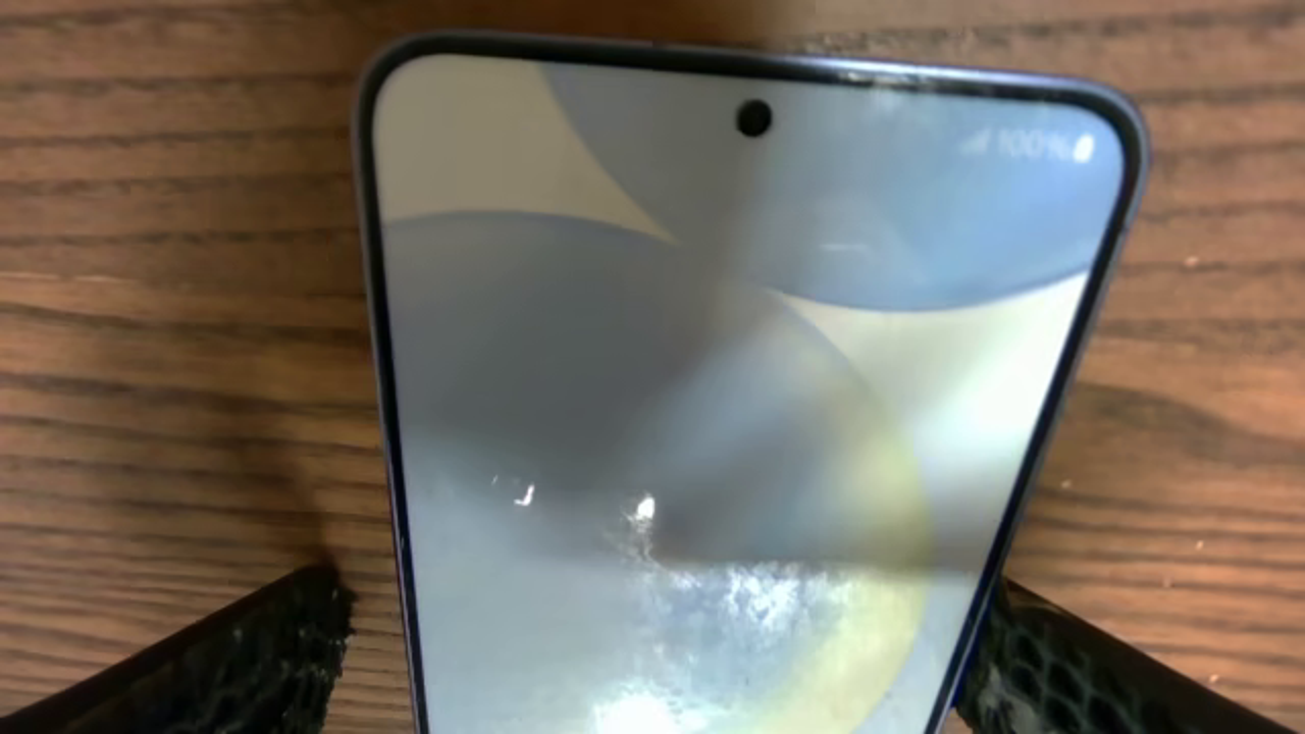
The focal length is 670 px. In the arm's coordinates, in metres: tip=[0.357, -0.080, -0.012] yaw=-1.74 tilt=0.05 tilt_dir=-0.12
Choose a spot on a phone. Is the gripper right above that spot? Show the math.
Phone: pixel (741, 261)
Where the gripper would land: (647, 602)
Error right in the image ≈ 0.009 m
Error up in the image ≈ 0.051 m
Image right, in the arm's axes = (cos(yaw), sin(yaw)) = (cos(-1.74), sin(-1.74)) = (-0.168, -0.986)
Image up, in the arm's axes = (-sin(yaw), cos(yaw)) = (0.986, -0.168)
Move = error right × image right + error up × image up = 0.009 × (-0.168, -0.986) + 0.051 × (0.986, -0.168) = (0.049, -0.017) m
Goal = tip + move = (0.357, -0.080) + (0.049, -0.017) = (0.406, -0.097) m
Distance to move = √(0.049² + (-0.017)²) = 0.052 m
Lined up (within 0.02 m)? 0.052 ≥ 0.02, so no
